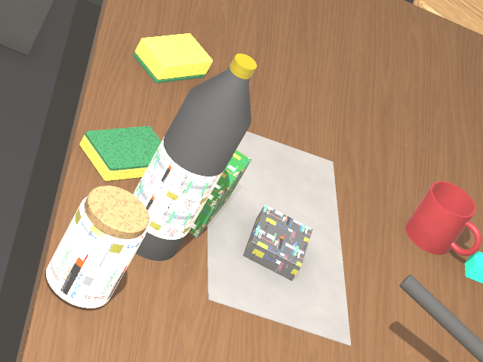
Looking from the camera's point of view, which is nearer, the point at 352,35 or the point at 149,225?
the point at 149,225

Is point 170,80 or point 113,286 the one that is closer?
point 113,286

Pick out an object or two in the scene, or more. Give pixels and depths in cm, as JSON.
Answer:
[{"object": "sponge", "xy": [121, 151], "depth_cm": 261.0}]

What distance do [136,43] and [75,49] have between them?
105.0cm

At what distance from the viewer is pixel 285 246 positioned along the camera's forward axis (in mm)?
2605

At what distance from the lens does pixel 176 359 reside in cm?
238.3

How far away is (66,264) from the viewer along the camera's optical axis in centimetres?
234.4

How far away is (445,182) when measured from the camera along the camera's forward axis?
2809mm

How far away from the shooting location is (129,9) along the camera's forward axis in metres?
2.94

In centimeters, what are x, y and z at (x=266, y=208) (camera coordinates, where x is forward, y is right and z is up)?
(265.2, 3.5, -3.8)

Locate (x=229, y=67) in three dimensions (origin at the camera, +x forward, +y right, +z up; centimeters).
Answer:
(236.9, -1.4, 14.1)

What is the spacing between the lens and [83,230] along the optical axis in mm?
2313

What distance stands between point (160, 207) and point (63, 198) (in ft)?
0.48

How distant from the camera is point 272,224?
2.63 meters

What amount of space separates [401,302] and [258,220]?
0.24m

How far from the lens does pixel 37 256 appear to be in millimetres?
3378

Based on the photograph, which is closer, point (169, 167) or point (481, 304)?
point (169, 167)

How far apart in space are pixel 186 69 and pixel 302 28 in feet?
1.13
